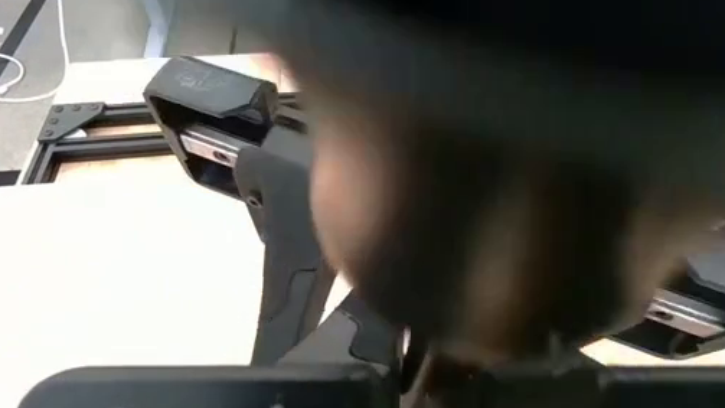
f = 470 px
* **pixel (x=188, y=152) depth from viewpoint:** 15.5 centimetres
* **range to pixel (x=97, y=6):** 225.3 centimetres
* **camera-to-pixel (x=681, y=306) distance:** 12.3 centimetres
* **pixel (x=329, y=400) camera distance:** 3.6 centimetres
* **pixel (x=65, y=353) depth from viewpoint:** 25.5 centimetres
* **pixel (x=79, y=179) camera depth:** 50.5 centimetres
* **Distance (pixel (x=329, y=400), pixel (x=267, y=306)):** 8.8 centimetres
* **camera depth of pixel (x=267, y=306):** 12.0 centimetres
